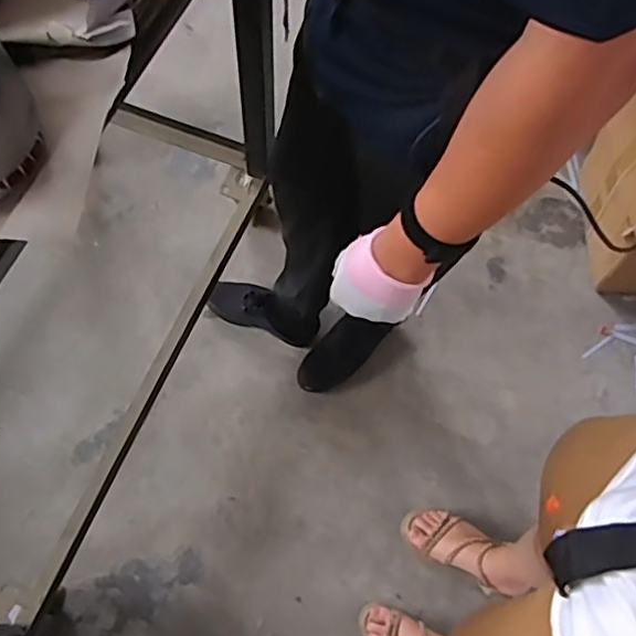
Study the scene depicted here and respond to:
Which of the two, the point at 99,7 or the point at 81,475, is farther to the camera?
the point at 81,475

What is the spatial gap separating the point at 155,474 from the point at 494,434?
30.33 inches

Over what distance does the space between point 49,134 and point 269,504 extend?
3.026 ft

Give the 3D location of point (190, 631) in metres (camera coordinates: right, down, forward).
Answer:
(-0.258, 0.633, 1.241)

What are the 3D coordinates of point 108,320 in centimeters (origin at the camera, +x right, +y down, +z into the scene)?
(-51.5, 0.9, 154.0)

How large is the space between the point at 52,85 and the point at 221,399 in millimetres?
867

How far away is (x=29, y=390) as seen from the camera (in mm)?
1421

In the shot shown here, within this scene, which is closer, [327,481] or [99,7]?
[99,7]

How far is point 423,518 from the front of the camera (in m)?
1.309

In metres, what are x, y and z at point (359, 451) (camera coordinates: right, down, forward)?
(0.092, 0.302, 1.420)

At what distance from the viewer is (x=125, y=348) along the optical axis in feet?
5.009

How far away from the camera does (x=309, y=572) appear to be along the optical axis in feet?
4.228

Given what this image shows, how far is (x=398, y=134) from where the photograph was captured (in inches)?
25.32

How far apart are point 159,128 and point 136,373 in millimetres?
581

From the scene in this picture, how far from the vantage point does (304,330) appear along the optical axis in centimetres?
142.9

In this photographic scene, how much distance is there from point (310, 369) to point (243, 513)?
0.358 meters

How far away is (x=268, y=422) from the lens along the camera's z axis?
4.711 feet

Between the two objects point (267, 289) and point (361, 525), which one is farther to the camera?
point (267, 289)

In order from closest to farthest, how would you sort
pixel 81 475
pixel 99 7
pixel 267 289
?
pixel 99 7 → pixel 81 475 → pixel 267 289

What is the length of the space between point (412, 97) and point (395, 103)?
2.2 centimetres

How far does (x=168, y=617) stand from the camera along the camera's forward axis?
124.6 centimetres

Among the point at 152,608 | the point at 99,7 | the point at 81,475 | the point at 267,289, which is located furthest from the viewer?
the point at 267,289

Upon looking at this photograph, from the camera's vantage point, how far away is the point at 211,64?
1.980 metres
